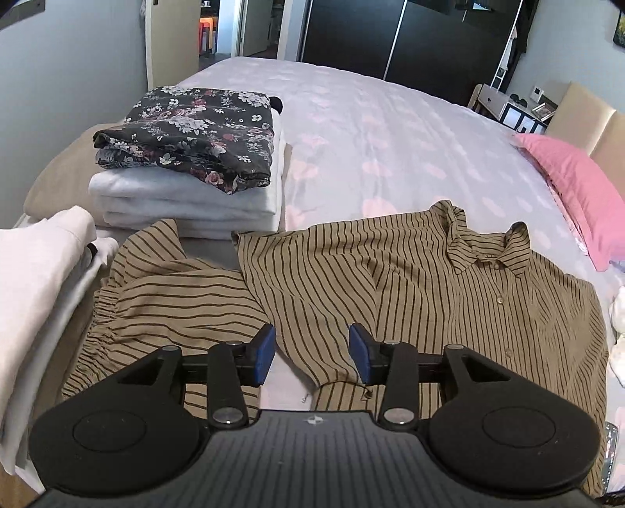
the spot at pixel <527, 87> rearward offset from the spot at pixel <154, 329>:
1.068 m
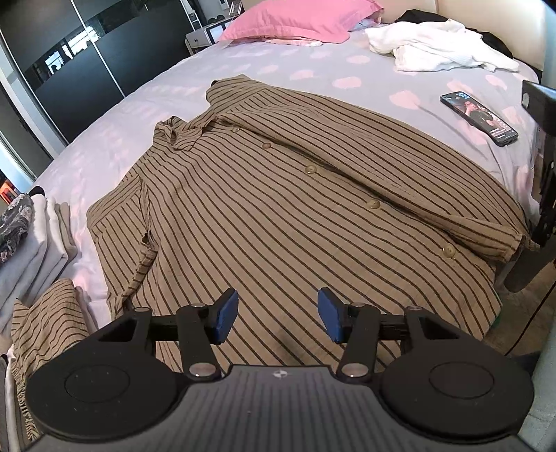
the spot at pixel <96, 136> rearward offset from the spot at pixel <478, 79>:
0.454 m
